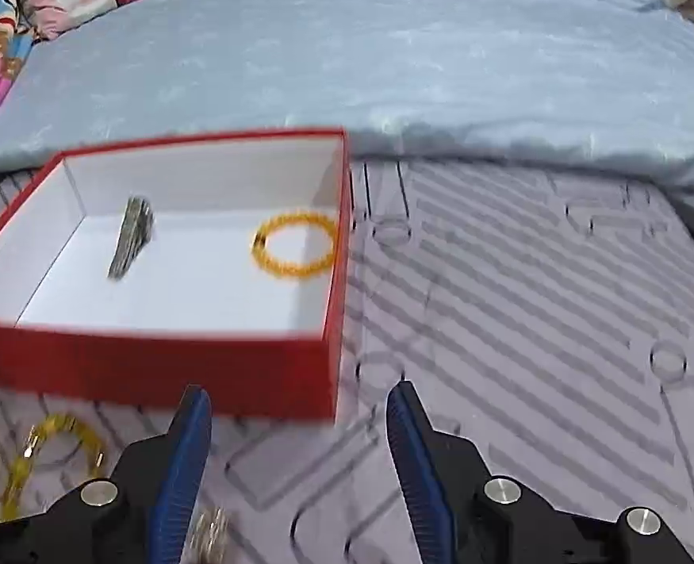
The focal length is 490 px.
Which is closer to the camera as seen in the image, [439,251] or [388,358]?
[388,358]

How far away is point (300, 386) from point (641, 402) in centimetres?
18.5

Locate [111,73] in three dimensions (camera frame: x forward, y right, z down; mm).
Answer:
(525, -290, -263)

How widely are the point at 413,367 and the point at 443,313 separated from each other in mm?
43

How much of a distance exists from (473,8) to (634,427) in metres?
0.703

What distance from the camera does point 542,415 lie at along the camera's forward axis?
0.760ft

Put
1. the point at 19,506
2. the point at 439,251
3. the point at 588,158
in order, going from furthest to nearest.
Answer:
the point at 588,158 > the point at 439,251 > the point at 19,506

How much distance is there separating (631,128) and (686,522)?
35.6 cm

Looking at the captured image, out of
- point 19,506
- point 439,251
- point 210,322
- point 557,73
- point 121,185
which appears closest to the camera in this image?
point 19,506

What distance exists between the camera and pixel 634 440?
0.214 m

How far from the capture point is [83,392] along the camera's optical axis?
0.765ft

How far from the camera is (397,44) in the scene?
0.541m

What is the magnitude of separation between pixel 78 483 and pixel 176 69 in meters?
0.471

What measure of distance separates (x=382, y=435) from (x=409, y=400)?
13.1cm

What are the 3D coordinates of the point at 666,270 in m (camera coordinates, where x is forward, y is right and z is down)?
(0.304, 0.234, -0.008)

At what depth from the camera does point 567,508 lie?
7.64 inches

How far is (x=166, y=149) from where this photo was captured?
0.331m

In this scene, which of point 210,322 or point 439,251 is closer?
point 210,322

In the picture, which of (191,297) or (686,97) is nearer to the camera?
(191,297)

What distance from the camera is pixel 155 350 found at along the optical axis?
7.75 inches

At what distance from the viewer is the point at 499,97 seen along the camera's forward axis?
431 mm

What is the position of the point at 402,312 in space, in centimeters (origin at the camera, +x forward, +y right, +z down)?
(28.6, 3.2, 1.8)

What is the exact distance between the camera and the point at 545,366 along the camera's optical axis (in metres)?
0.253
